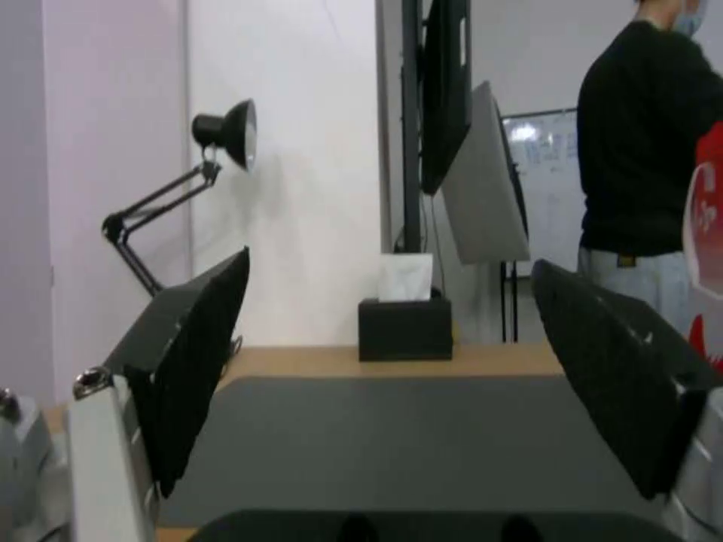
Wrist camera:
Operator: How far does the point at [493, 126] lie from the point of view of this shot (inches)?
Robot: The point at [493, 126] sits 67.9 inches from the camera.
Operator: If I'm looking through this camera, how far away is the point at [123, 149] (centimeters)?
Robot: The estimated depth of the point at [123, 149] from the camera is 99.4 centimeters.
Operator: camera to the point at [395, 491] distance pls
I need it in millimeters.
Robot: The point at [395, 491] appears at a camera distance of 332 millimeters.
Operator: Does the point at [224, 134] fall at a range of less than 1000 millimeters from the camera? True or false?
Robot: True.
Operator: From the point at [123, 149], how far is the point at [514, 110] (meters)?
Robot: The estimated distance from the point at [514, 110] to the point at [123, 149] is 2.753 meters.
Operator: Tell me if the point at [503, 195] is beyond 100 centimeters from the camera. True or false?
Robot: True.
